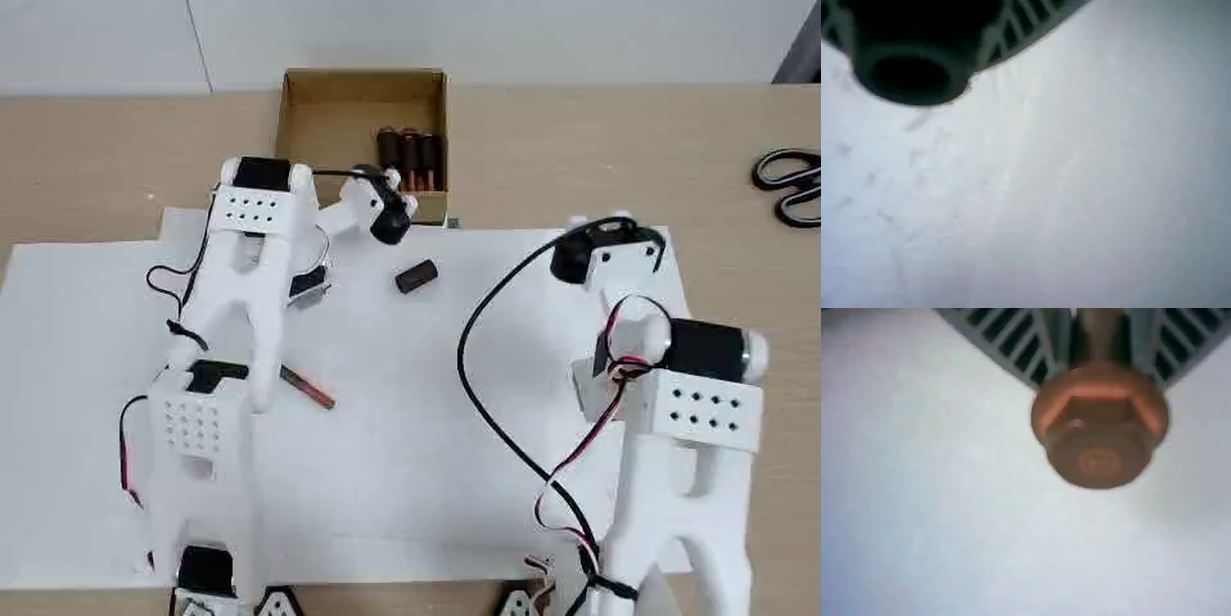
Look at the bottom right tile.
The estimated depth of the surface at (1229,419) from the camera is 140 millimetres.
